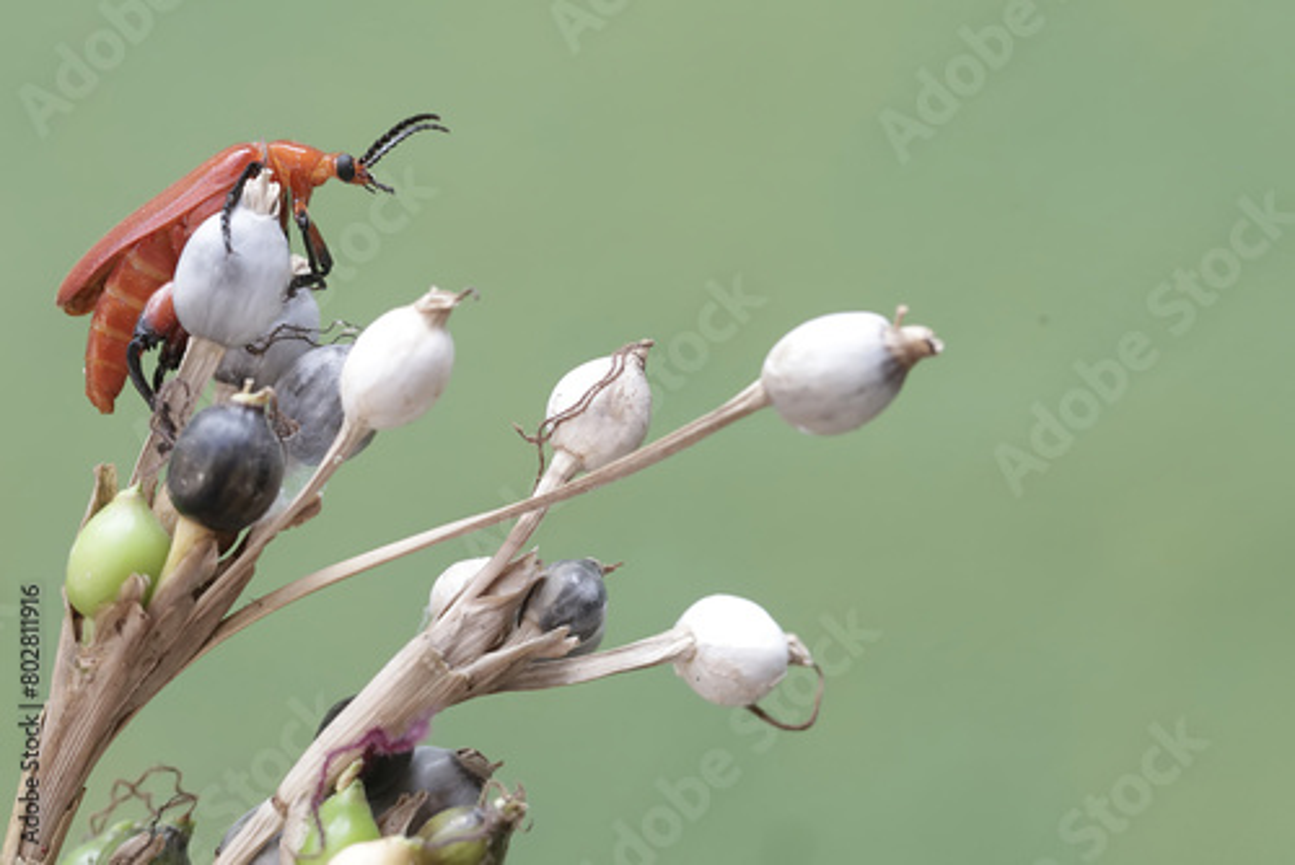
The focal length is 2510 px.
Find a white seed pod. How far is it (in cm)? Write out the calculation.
Position in the image: (843, 369)
Opposite edges: (770, 400), (933, 335)
Apparent size = √((933 − 770)² + (400 − 335)²) = 175 px
Real size ≈ 1.1 cm
Distance from the camera = focal length × real size / apparent size = 2510 × 1.1 / 175 = 15.8 cm
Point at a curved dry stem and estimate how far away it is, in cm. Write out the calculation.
Position in the image: (495, 516)
Opposite edges: (195, 656), (765, 402)
Apparent size = √((765 − 195)² + (656 − 402)²) = 624 px
Real size ≈ 3.9 cm
Distance from the camera = focal length × real size / apparent size = 2510 × 3.9 / 624 = 15.7 cm
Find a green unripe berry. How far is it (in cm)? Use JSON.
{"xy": [115, 552], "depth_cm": 16.1}
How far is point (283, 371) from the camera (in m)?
0.173
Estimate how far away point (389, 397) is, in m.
0.158
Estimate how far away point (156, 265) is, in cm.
17.6
